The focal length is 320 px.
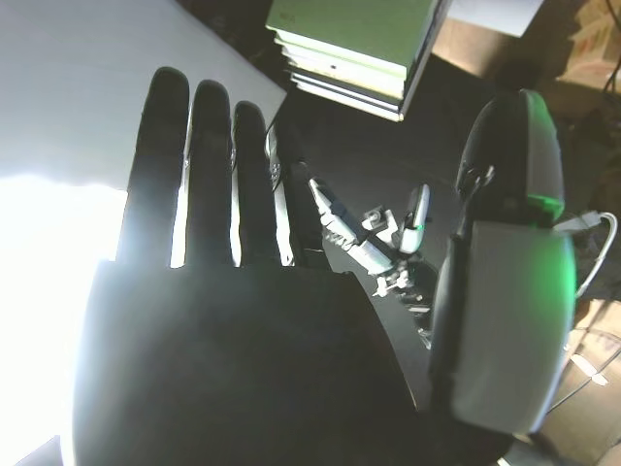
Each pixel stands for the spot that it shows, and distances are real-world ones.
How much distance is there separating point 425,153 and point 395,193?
0.479 ft

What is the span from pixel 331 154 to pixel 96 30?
2.079 ft

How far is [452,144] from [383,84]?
60.1 cm

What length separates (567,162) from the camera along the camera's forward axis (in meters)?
0.970

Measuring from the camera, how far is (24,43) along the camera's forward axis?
30.1 centimetres

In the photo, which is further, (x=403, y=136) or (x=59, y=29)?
(x=403, y=136)

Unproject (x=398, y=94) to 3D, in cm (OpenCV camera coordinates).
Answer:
(10.6, -22.0, 43.7)

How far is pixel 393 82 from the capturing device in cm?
40.6

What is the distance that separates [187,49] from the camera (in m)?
0.488

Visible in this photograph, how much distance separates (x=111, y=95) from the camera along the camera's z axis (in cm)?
41.1

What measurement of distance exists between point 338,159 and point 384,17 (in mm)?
551

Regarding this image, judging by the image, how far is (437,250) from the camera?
937 millimetres

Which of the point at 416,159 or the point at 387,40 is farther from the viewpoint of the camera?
the point at 416,159

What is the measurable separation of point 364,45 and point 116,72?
0.314 meters

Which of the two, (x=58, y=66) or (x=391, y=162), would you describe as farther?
(x=391, y=162)

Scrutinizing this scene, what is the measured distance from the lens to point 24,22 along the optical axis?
0.294 m

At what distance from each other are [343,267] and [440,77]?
628mm

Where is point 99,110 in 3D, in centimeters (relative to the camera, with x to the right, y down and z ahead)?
(-28.3, -18.6, 40.3)

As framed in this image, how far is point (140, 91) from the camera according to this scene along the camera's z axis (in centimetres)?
44.8

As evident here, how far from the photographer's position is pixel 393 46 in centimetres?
36.6

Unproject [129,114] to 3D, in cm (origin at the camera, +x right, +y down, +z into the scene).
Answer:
(-26.9, -19.9, 44.7)
